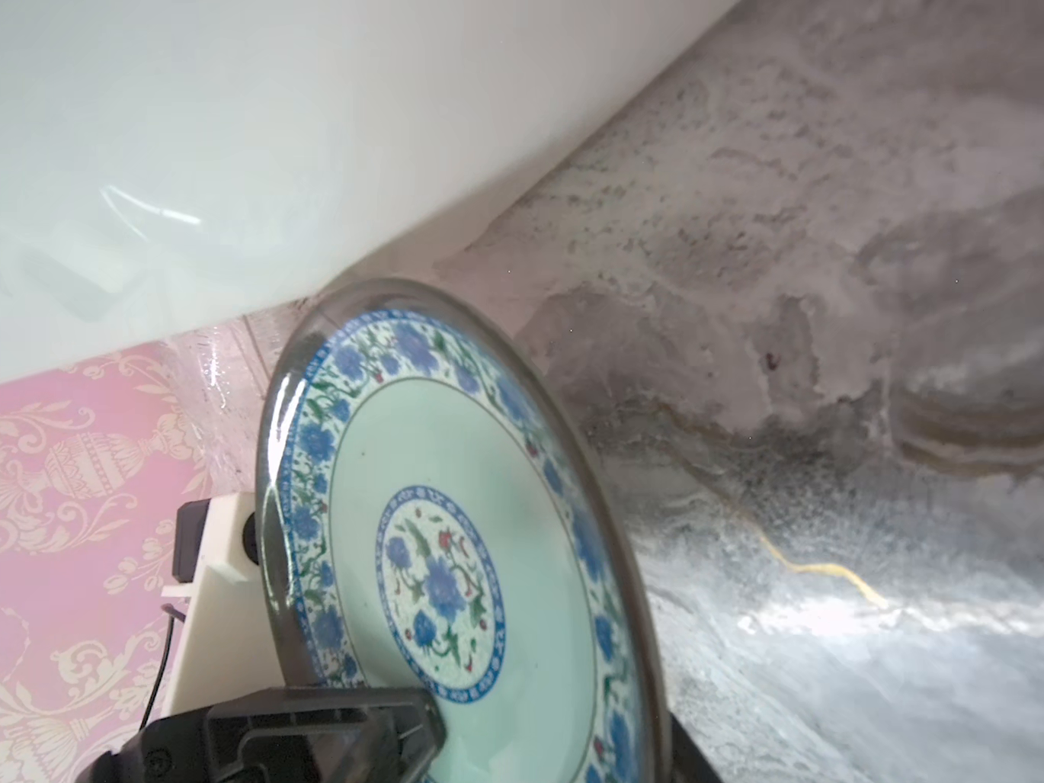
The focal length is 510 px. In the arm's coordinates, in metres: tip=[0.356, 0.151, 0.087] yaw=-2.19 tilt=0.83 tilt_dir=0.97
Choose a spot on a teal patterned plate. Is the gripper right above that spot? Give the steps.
Teal patterned plate: pixel (449, 582)
Going straight down, the gripper lands at: (566, 689)
Error right in the image ~ -0.040 m
Error up in the image ~ -0.002 m
Image right, in the arm's axes = (cos(yaw), sin(yaw)) = (cos(-2.19), sin(-2.19)) = (-0.580, -0.814)
Image up, in the arm's axes = (-sin(yaw), cos(yaw)) = (0.814, -0.580)
Move = error right * image right + error up * image up = -0.040 * (-0.580, -0.814) + (-0.002) * (0.814, -0.580) = (0.022, 0.034) m
New position = tip + move = (0.356, 0.151) + (0.022, 0.034) = (0.378, 0.185) m
Length of the move = sqrt(0.022**2 + 0.034**2) = 0.040 m
Lined up (within 0.02 m)? 0.040 >= 0.02, so no
